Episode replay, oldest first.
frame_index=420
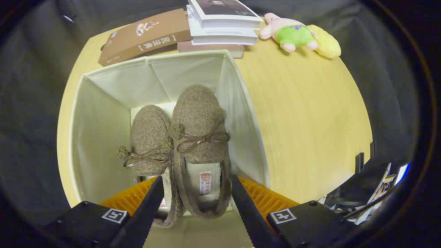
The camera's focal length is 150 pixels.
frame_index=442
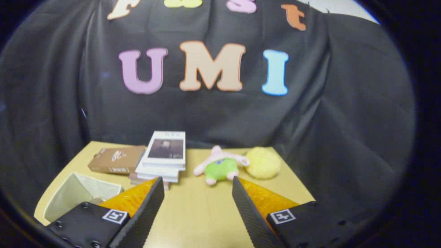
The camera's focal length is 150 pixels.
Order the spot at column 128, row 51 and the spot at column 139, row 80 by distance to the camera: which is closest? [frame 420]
The spot at column 139, row 80
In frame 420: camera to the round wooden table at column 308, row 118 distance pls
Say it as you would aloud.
Thirteen inches
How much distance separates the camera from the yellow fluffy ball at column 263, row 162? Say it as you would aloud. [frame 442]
Twenty-three inches
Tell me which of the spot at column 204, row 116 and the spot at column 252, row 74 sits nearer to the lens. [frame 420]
The spot at column 204, row 116
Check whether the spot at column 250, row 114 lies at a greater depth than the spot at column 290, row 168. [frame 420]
No
